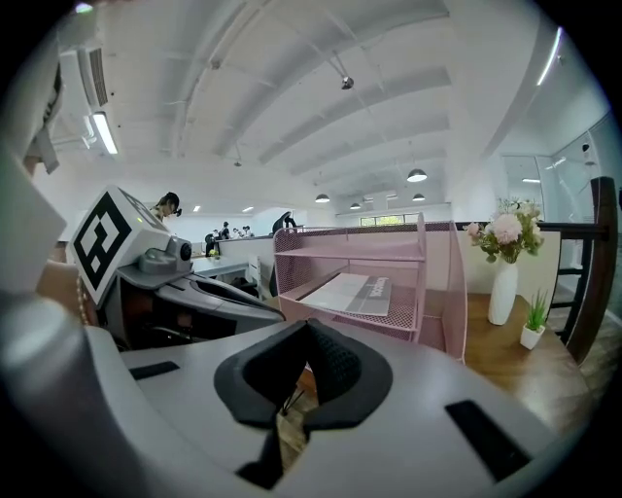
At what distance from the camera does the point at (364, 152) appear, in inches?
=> Roughly 143.0 inches
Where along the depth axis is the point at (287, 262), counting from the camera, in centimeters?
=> Roughly 28.0 centimeters
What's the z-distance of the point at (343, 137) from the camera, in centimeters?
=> Roughly 320.8 centimeters
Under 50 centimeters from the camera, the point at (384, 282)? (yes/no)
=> Yes
